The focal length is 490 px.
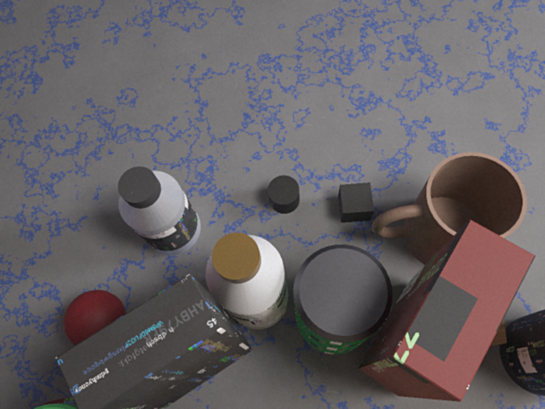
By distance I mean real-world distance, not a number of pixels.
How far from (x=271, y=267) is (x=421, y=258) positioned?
175 millimetres

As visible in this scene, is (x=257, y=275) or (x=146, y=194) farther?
(x=146, y=194)

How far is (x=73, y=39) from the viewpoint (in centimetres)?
56.7

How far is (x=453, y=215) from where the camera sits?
462mm

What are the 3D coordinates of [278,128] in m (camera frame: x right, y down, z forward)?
(0.007, -0.079, 0.510)

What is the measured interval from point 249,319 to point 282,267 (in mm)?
56

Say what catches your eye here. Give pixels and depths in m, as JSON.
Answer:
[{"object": "box", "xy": [448, 316], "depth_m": 0.261}, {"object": "ball", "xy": [91, 313], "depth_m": 0.403}, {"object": "cap", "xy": [283, 194], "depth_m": 0.456}, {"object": "can", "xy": [341, 297], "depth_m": 0.325}]

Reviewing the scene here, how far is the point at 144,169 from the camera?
37.9 centimetres

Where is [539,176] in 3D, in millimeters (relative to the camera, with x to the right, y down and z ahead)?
(257, -27, 474)

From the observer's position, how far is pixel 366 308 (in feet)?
1.055

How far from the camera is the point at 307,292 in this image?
32.7 centimetres

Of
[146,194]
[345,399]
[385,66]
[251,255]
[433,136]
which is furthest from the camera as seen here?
[385,66]

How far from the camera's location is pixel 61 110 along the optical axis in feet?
1.753

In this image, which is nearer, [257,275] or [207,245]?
[257,275]

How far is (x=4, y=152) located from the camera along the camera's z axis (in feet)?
1.706

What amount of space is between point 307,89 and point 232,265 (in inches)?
10.99

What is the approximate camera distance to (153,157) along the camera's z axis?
507mm

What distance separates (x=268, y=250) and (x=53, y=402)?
183 mm
